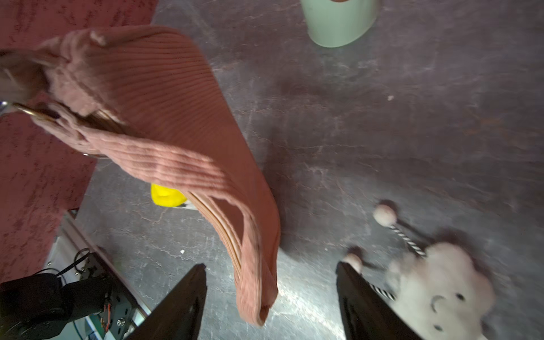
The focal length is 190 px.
### Is the green pencil cup near (x=339, y=20) leftward or rightward of the gripper?
Right, I think.

### Is the green pencil cup near (x=339, y=20) still farther away than 10 cm along the line the tool tip is pointing? Yes or no?
Yes.

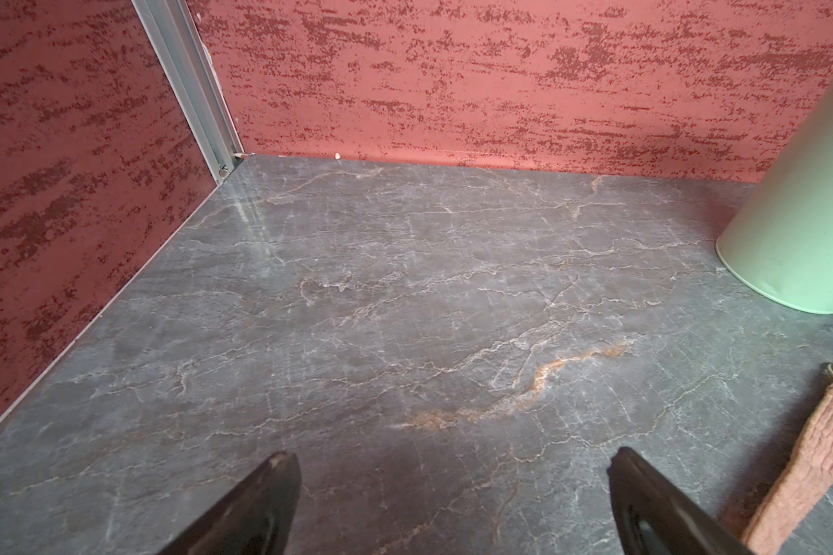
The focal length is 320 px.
### Is the strap near (x=782, y=506) leftward or rightward of the gripper?
Right, I think.

### Is the strap near (x=782, y=506) still farther away than 1.6 cm along the line the tool tip is pointing? Yes or no?
Yes.

